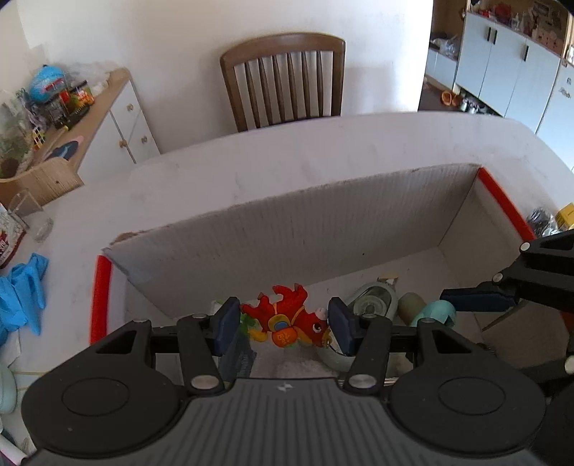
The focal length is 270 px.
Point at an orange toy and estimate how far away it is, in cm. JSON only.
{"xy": [290, 322], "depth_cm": 14.5}
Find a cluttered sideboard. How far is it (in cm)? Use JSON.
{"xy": [112, 138], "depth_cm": 54.7}
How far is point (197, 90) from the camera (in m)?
0.862
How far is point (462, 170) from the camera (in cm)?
16.1
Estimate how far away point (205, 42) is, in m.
0.725
